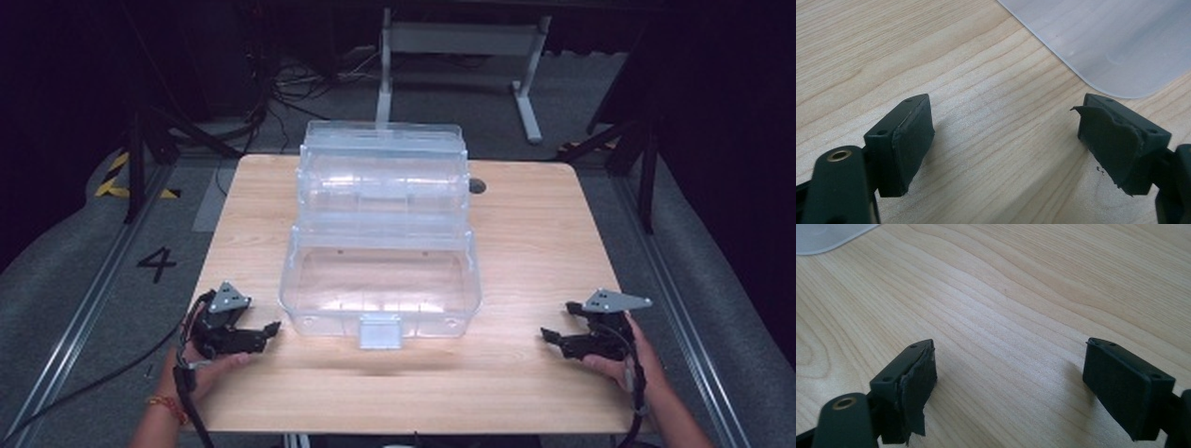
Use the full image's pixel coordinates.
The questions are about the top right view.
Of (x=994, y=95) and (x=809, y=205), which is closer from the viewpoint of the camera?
(x=809, y=205)

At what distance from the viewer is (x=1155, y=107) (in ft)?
0.376

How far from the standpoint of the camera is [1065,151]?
103 millimetres

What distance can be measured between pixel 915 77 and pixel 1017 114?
6.2 centimetres

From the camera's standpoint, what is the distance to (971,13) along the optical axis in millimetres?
139

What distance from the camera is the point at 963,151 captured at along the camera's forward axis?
10.2 centimetres

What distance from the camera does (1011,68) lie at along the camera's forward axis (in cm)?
12.2

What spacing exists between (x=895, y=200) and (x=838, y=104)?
0.204 feet

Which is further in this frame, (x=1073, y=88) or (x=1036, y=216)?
(x=1073, y=88)

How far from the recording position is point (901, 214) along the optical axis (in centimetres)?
9.0

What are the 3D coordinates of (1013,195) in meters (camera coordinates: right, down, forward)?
(0.009, 0.038, 0.094)

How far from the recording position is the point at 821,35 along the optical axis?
0.420 ft

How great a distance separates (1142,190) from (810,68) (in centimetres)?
17.4

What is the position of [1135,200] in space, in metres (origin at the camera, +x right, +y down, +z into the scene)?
(0.066, 0.041, 0.095)

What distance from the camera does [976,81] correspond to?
0.118 m

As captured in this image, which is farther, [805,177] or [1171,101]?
[1171,101]

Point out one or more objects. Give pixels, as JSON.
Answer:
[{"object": "clear plastic box", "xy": [1118, 42]}]

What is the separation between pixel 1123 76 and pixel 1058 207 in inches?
3.39
